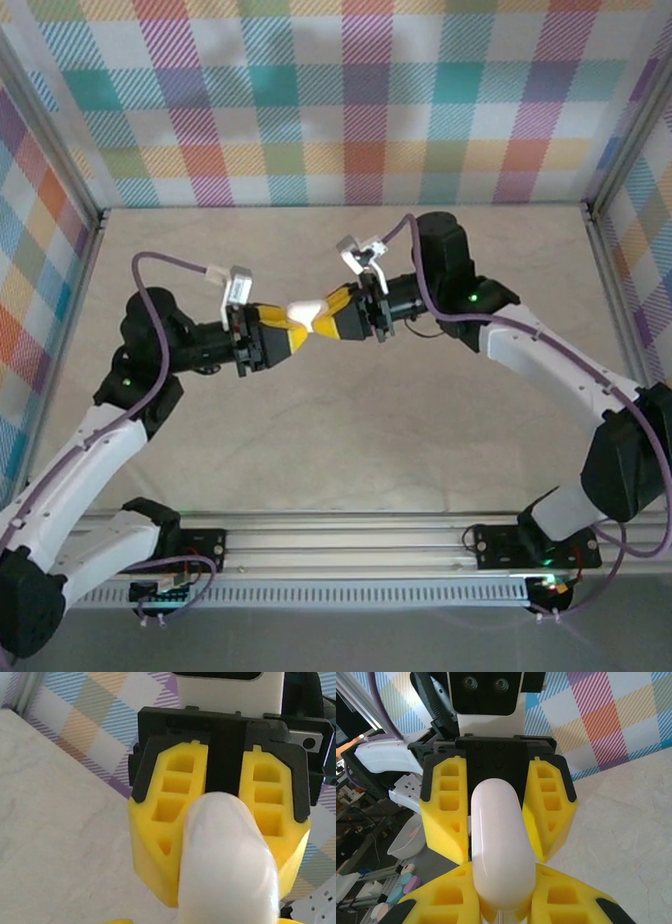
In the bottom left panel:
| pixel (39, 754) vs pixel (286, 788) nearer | Pixel (286, 788) |
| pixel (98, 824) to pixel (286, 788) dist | 22.1 inches |
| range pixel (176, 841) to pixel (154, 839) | 0.3 inches |
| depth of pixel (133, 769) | 6.8 inches |
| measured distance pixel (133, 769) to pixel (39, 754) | 24.7 inches |
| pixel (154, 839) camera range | 4.0 inches |
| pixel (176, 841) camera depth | 4.0 inches |
